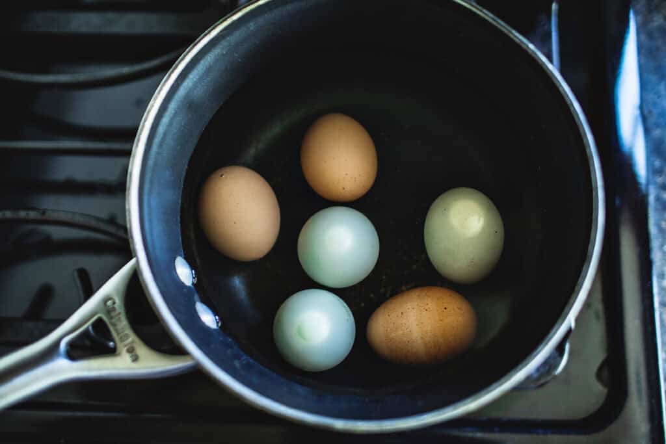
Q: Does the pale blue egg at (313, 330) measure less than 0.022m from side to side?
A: no
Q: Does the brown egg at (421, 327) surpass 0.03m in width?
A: yes
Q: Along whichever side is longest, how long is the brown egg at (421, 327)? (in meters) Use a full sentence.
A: In the real world, the longest dimension of the brown egg at (421, 327) is about 0.057m.
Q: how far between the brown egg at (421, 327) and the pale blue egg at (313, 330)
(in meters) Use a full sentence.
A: The 3D distance between the brown egg at (421, 327) and the pale blue egg at (313, 330) comes to 0.056m.
